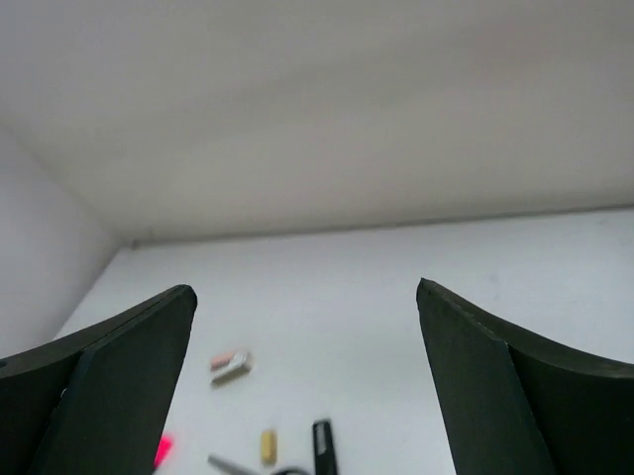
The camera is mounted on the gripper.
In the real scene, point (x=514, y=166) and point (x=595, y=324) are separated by 24 cm, point to point.
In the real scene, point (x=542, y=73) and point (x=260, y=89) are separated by 37 cm, point to point.
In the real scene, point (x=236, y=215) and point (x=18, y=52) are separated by 45 cm, point to point.
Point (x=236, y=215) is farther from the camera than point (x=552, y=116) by 31 cm.
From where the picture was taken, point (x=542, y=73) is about 46 cm away.
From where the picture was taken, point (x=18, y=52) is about 63 cm away.
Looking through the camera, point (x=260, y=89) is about 57 cm away.
